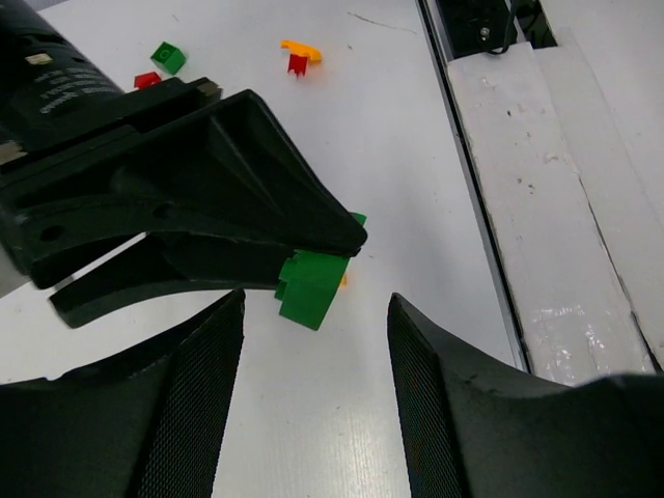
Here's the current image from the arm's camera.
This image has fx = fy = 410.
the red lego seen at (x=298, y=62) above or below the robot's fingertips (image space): above
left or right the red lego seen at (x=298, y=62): left
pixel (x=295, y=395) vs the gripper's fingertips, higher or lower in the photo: lower
